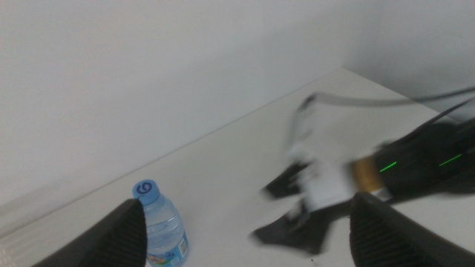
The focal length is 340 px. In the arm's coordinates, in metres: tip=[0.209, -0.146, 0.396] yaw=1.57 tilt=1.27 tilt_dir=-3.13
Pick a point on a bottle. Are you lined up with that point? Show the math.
Bottle: at (167, 245)
Spot straight below the gripper: below the image
Error right in the image ≈ -0.123 m
Error up in the image ≈ 0.194 m
Image right, in the arm's axes = (cos(yaw), sin(yaw)) = (cos(1.57), sin(1.57)) = (0.001, 1.000)
Image up, in the arm's axes = (-sin(yaw), cos(yaw)) = (-1.000, 0.001)
Move = error right * image right + error up * image up = -0.123 * (0.001, 1.000) + 0.194 * (-1.000, 0.001) = (-0.194, -0.123) m
New position = tip + move = (0.209, -0.146) + (-0.194, -0.123) = (0.015, -0.269) m
Distance to move = sqrt((-0.194)^2 + (-0.123)^2) = 0.230 m
Lined up (within 0.02 m)? 0.230 >= 0.02, so no
